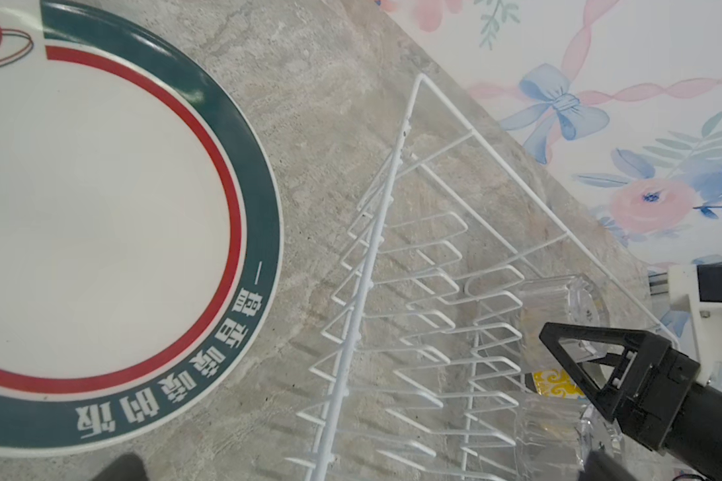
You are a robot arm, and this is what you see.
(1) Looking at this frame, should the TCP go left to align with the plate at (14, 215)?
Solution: yes
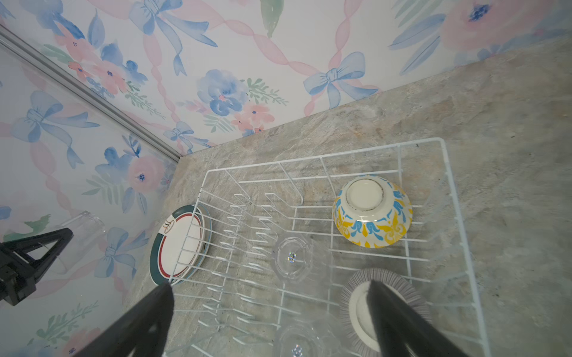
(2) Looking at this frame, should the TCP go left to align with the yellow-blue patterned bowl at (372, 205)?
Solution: no
